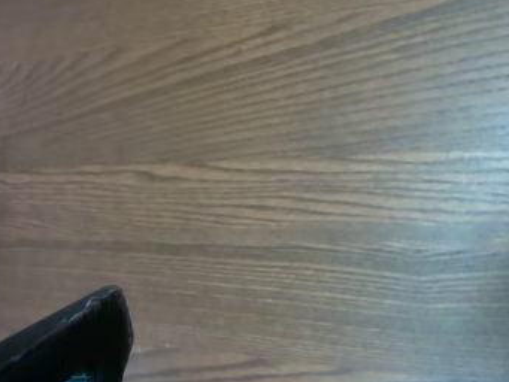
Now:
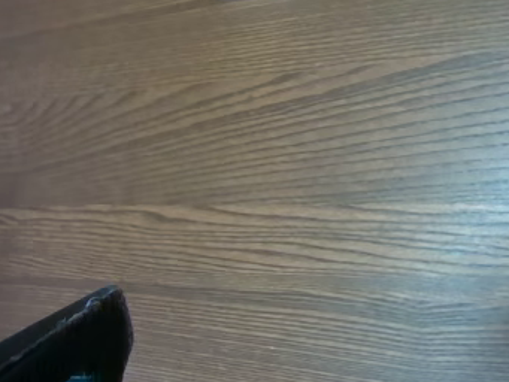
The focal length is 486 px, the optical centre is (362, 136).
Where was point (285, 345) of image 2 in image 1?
[284, 298]
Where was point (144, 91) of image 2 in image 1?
[129, 49]
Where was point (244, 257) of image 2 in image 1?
[239, 213]
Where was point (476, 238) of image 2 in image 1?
[473, 185]
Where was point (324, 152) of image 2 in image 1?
[316, 104]
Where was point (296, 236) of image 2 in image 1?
[290, 190]
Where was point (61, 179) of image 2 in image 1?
[51, 142]
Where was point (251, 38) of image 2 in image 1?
out of view
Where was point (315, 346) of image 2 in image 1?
[313, 298]
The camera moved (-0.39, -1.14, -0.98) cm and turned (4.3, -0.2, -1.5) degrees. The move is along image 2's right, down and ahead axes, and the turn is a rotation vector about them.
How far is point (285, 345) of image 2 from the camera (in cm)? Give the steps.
Same point in image 1: (284, 298)
Lens distortion: small
Corrected for the turn = (284, 298) rotated by (-4.3, 0.2, 1.5) degrees = (279, 337)
Parallax in y = 337 - 345 = -8 px, too small to triangulate
Estimated depth: about 39.6 cm
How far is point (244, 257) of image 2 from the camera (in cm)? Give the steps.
Same point in image 1: (239, 213)
Lens distortion: small
Corrected for the turn = (239, 213) rotated by (-4.3, 0.2, 1.5) degrees = (237, 248)
Parallax in y = 248 - 257 = -9 px, too small to triangulate
Estimated depth: about 42.5 cm
